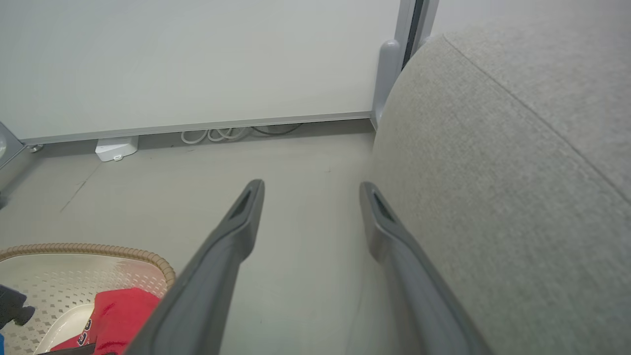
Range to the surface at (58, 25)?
Approx. 40.4 centimetres.
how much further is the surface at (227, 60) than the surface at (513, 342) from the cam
Approx. 37.8 centimetres.
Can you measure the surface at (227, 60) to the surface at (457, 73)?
Approx. 43.7 centimetres.
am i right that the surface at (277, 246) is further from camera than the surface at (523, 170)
Yes.
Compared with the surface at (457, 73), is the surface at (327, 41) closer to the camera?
No.
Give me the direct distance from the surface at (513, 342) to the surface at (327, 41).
Approx. 50.1 centimetres.
